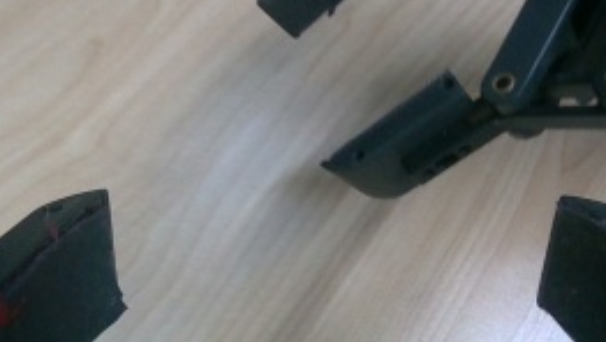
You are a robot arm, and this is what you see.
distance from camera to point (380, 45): 26.5 centimeters
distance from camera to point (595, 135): 24.6 centimeters
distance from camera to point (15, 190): 20.9 centimeters
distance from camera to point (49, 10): 26.3 centimeters
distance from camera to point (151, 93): 24.0 centimeters
